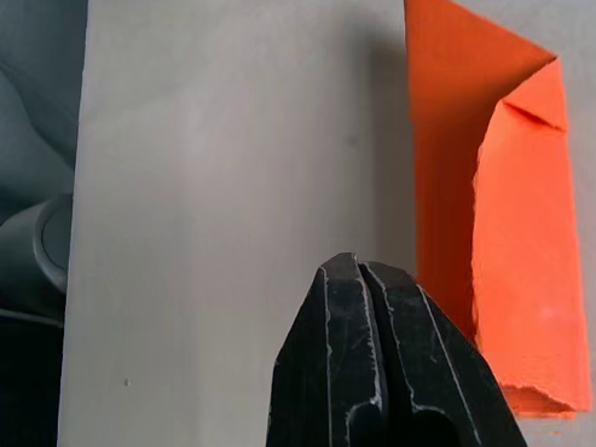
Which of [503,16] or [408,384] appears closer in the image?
[408,384]

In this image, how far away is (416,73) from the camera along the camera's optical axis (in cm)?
15.2

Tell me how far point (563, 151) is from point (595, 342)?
5.9cm

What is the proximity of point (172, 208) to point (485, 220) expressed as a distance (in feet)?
0.367

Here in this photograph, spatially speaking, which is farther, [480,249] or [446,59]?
[446,59]

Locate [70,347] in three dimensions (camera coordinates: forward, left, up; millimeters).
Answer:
(170, 79, -43)

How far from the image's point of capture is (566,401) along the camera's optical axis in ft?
0.391

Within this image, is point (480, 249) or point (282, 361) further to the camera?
point (480, 249)

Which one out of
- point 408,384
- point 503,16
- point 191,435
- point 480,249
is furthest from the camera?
point 503,16

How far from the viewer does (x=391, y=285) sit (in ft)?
0.246

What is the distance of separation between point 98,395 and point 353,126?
0.419 ft

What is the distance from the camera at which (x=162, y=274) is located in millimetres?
169

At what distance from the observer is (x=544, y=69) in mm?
145

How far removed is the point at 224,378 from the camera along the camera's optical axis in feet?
0.493

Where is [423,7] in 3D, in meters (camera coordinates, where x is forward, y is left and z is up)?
(0.159, -0.043, 0.074)

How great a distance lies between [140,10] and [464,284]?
19.2cm

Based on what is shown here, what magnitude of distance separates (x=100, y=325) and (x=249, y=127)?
0.293 ft

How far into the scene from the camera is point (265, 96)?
0.188m

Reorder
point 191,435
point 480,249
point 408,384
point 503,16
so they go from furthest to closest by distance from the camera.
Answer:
point 503,16 → point 191,435 → point 480,249 → point 408,384

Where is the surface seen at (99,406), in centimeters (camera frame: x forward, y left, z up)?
(16.1, 6.5, -6.1)

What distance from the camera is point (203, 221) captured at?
0.173 m

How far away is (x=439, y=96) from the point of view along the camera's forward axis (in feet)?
0.481

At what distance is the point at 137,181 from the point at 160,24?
0.079 m
